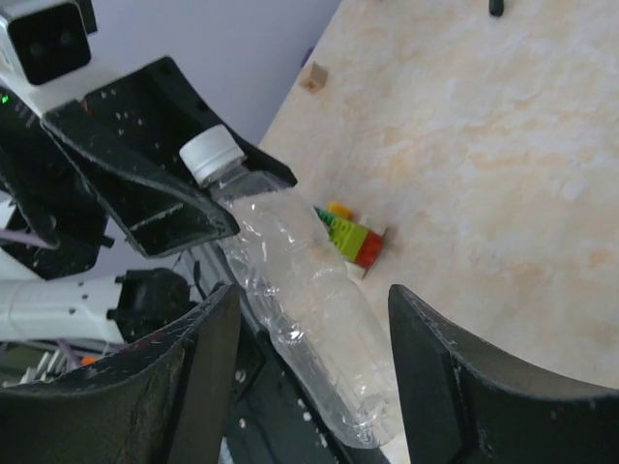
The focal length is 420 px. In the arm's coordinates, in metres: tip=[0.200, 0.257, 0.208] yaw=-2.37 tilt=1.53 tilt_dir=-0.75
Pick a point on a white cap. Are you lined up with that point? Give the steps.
White cap: pixel (210, 152)
Where the gripper would land if lowered vertically: (543, 397)
Offset right in the image ~ -0.054 m
Offset up in the image ~ 0.095 m
Image right, in the arm's axes = (cos(yaw), sin(yaw)) = (cos(-2.37), sin(-2.37)) = (-0.717, -0.697)
Image up, in the arm's axes = (-sin(yaw), cos(yaw)) = (0.697, -0.717)
Move = offset right * image right + offset up * image up = -0.054 * (-0.717, -0.697) + 0.095 * (0.697, -0.717) = (0.105, -0.030) m
New position = tip + move = (0.200, 0.257) + (0.105, -0.030) = (0.305, 0.227) m
Distance to move = sqrt(0.105**2 + (-0.030)**2) = 0.109 m
Lined up (within 0.02 m)? 0.109 >= 0.02, so no
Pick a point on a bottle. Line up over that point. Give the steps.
Bottle: pixel (307, 300)
Where the gripper would land if lowered vertically: (543, 397)
Offset right in the image ~ -0.051 m
Offset up in the image ~ 0.032 m
Image right, in the arm's axes = (cos(yaw), sin(yaw)) = (cos(-2.37), sin(-2.37)) = (-0.717, -0.697)
Image up, in the arm's axes = (-sin(yaw), cos(yaw)) = (0.697, -0.717)
Move = offset right * image right + offset up * image up = -0.051 * (-0.717, -0.697) + 0.032 * (0.697, -0.717) = (0.059, 0.013) m
New position = tip + move = (0.200, 0.257) + (0.059, 0.013) = (0.259, 0.270) m
Distance to move = sqrt(0.059**2 + 0.013**2) = 0.060 m
Lined up already (within 0.02 m)? 0.060 >= 0.02, so no
